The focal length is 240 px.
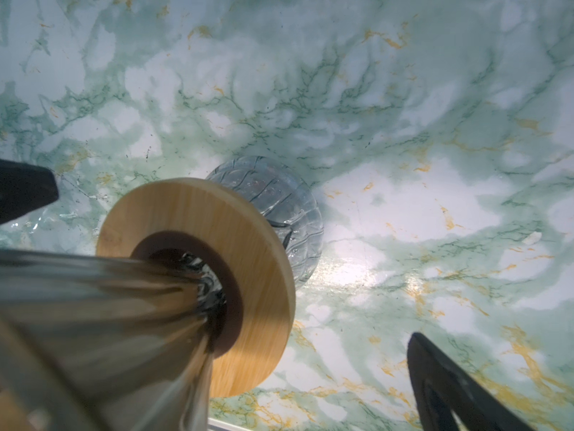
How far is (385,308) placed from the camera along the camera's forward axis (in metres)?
0.197

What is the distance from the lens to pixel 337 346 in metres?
0.218

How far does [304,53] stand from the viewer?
0.560 ft

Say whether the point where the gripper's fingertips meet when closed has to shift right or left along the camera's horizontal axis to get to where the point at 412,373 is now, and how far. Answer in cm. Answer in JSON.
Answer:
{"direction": "right", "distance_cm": 4.5}

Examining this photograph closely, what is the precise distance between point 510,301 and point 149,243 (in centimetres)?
23.4

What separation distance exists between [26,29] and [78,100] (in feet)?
0.257

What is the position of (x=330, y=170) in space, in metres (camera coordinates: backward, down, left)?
(-0.184, -0.033, -0.034)

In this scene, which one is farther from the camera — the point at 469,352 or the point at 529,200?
the point at 469,352

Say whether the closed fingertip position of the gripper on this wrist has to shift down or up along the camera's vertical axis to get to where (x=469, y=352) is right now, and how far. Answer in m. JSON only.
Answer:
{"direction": "down", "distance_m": 0.051}

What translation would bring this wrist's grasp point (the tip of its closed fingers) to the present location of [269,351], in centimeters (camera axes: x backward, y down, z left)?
(-0.8, 0.6, 0.9)

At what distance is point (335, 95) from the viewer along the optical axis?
0.171m

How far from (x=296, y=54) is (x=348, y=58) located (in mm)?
37

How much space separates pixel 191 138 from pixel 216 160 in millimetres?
30

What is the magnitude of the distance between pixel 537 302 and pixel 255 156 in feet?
0.745

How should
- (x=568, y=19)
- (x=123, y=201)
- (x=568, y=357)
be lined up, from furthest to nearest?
(x=568, y=357), (x=568, y=19), (x=123, y=201)

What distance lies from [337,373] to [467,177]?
0.620 feet

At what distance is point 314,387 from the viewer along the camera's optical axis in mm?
235

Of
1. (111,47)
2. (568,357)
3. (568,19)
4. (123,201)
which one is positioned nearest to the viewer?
(123,201)

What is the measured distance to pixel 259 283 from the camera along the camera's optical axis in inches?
3.85

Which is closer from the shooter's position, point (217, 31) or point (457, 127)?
point (457, 127)

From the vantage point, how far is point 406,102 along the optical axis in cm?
16.0

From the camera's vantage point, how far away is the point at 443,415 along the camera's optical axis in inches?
3.09

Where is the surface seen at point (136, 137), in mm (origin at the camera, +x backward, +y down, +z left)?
(-227, -70, 141)

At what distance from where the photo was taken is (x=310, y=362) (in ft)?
0.753

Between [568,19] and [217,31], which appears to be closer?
[568,19]

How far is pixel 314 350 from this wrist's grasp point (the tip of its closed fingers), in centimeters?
14.9

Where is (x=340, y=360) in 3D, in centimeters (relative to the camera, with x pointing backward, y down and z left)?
(-22.0, 12.3, -4.9)
